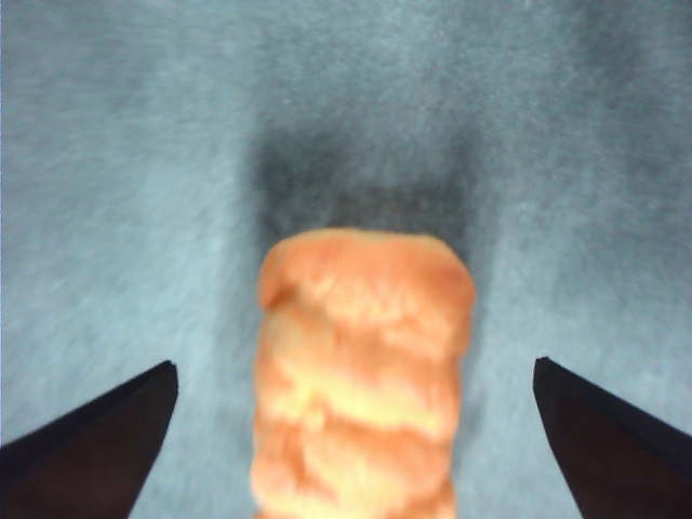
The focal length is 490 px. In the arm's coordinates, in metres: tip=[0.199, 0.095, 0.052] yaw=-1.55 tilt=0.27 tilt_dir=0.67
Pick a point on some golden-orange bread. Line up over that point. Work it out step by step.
Golden-orange bread: at (366, 332)
Going straight down, the gripper lands at: (358, 375)
Gap right in the image ≈ 0.002 m
Gap up in the image ≈ 0.011 m
Image right, in the arm's axes = (cos(yaw), sin(yaw)) = (cos(-1.55), sin(-1.55)) = (0.021, -1.000)
Image up, in the arm's axes = (-sin(yaw), cos(yaw)) = (1.000, 0.021)
Move = gap right × image right + gap up × image up = 0.002 × (0.021, -1.000) + 0.011 × (1.000, 0.021) = (0.011, -0.002) m
New position = tip + move = (0.199, 0.095) + (0.011, -0.002) = (0.210, 0.093) m
Length of the move = √(0.011² + (-0.002)²) = 0.011 m
Lined up already (within 0.02 m)? 0.011 < 0.02, so yes
